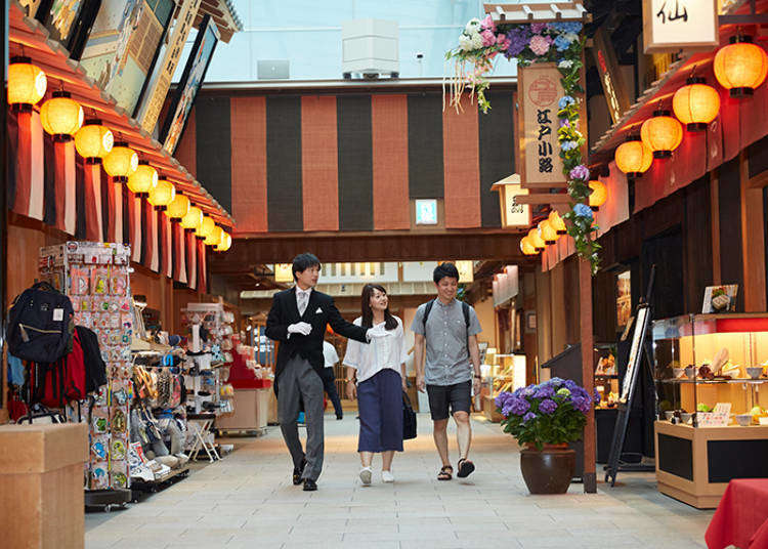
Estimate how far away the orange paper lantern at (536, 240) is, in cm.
1537.5
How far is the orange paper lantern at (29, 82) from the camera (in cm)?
724.2
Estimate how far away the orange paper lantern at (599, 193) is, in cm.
1175.8
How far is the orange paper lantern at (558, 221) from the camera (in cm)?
1410.9
